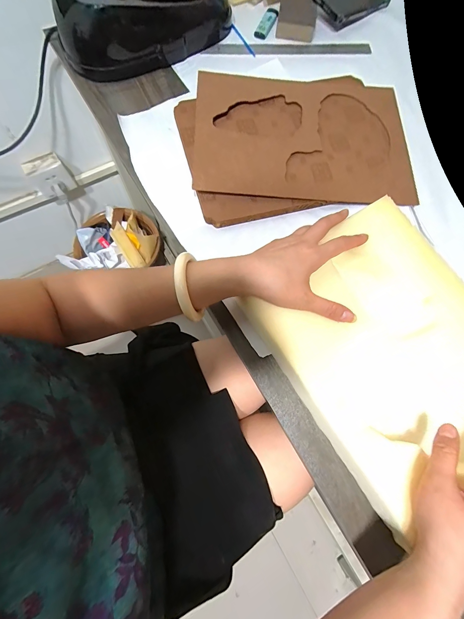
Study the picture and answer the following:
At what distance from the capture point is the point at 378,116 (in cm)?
47.9

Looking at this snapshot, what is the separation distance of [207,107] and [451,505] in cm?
56.5

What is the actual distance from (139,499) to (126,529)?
0.093ft

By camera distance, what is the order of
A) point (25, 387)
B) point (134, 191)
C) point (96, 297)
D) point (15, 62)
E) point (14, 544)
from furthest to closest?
point (134, 191)
point (15, 62)
point (96, 297)
point (25, 387)
point (14, 544)

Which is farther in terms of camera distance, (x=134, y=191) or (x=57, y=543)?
(x=134, y=191)

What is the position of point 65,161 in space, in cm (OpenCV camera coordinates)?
(-42.7, -37.9, 73.5)

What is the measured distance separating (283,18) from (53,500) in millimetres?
796

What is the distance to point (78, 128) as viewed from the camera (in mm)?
686

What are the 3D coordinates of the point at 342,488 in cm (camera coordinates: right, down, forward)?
(12.5, 20.3, 32.5)

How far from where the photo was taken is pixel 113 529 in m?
0.217

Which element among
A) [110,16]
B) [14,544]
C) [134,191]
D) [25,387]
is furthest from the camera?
[134,191]

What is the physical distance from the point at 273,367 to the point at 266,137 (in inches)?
13.71

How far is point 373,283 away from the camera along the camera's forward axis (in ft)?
1.224

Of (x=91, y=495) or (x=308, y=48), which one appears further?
(x=308, y=48)

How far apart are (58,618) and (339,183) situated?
1.734ft

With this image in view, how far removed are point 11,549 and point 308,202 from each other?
0.460 meters

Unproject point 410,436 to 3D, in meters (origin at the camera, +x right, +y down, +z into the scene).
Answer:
(0.203, 0.145, 0.327)

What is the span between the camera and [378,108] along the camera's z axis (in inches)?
19.06

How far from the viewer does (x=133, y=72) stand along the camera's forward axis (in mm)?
485

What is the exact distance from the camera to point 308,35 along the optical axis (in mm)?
543

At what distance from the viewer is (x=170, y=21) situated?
18.68 inches

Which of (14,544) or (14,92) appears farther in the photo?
(14,92)

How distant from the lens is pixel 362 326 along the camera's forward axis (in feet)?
1.216
